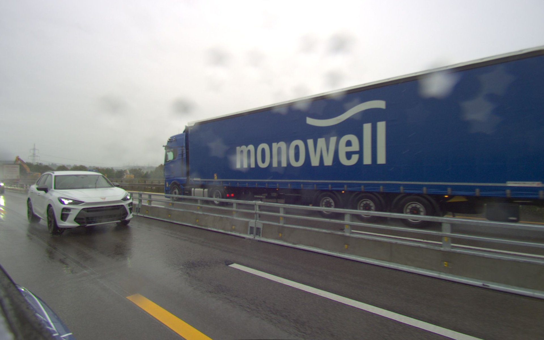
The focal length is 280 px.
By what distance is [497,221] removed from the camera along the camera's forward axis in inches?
139

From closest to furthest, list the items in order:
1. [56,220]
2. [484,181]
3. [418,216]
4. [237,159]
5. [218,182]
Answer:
[418,216]
[484,181]
[56,220]
[237,159]
[218,182]

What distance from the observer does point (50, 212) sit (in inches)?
298

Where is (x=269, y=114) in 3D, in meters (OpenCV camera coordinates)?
(0.07, -2.01, 10.64)

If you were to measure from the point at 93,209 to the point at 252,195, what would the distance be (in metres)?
5.50

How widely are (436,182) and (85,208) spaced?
30.6 feet

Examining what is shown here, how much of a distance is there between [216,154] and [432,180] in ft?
28.5

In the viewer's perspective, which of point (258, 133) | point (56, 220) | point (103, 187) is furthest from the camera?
point (258, 133)

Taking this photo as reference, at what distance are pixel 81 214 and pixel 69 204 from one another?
40cm

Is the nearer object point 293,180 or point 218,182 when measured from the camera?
point 293,180

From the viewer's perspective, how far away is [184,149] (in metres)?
15.4

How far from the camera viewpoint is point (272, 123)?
10548mm

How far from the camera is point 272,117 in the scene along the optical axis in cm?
1055

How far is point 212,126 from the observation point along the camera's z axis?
13013 millimetres

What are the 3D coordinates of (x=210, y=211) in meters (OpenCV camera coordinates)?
(-2.33, 1.69, 11.57)

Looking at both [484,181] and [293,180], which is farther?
[293,180]

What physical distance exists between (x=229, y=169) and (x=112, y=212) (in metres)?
4.87

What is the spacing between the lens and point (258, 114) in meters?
11.0

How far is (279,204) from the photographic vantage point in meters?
5.91

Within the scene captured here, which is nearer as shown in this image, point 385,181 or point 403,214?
point 403,214

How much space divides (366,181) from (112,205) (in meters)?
7.65

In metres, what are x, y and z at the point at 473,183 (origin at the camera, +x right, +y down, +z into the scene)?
(4.76, 0.32, 6.55)

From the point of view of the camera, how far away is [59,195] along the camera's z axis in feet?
25.1
